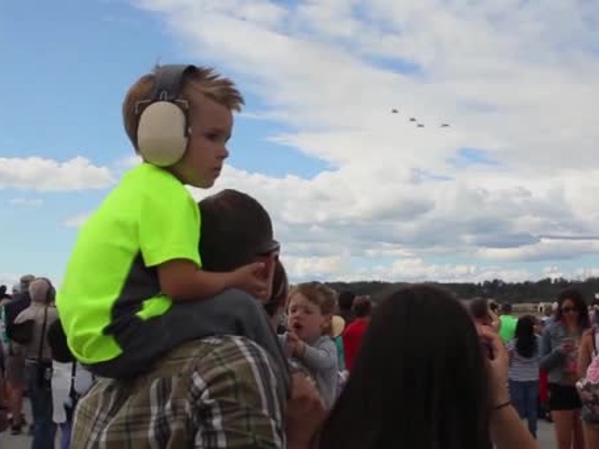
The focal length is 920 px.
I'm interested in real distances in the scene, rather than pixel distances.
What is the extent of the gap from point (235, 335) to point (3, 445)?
38.1ft

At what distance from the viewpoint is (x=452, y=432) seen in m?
2.15

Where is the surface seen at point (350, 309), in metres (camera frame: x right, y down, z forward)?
(0.66, 1.11, 11.96)

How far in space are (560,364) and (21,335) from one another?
5.98 metres

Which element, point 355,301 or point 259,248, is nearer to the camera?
point 259,248

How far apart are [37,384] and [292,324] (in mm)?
5891

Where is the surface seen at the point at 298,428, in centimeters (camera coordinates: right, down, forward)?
(0, 48, 215)

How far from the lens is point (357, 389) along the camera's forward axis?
86.3 inches

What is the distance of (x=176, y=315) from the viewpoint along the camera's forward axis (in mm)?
2001

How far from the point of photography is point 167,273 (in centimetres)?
201

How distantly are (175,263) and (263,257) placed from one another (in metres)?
0.28

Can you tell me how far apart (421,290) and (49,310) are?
345 inches

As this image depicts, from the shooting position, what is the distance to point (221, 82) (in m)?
2.26

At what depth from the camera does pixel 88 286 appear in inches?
82.2

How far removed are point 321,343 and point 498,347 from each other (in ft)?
7.51

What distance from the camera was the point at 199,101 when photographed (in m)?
2.22

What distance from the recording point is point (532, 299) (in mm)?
21649

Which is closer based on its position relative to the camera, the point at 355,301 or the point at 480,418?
the point at 480,418

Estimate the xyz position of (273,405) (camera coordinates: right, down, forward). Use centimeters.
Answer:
(-5, 37, 189)

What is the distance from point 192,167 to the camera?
7.32ft

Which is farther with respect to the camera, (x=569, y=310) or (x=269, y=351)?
(x=569, y=310)
